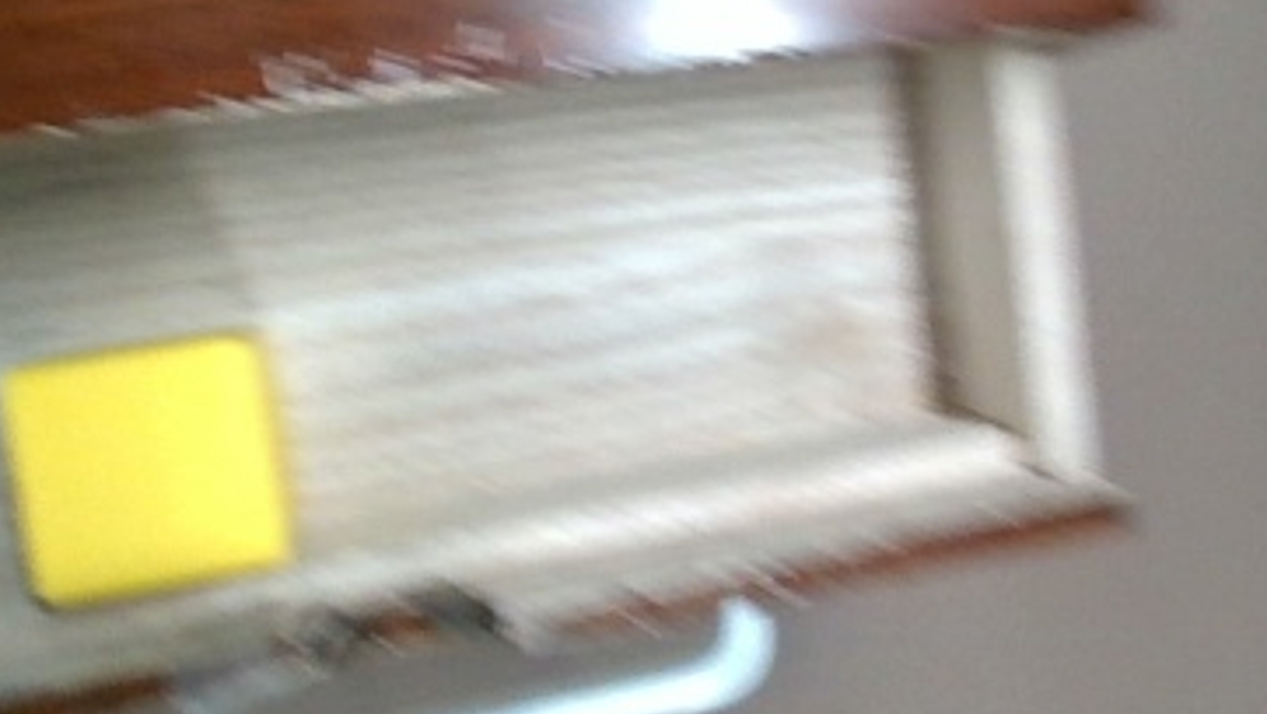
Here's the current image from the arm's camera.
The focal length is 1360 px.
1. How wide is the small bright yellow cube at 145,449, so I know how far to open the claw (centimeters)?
That'd be about 5.6 centimeters.
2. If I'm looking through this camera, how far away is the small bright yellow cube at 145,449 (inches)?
Approximately 11.9 inches.
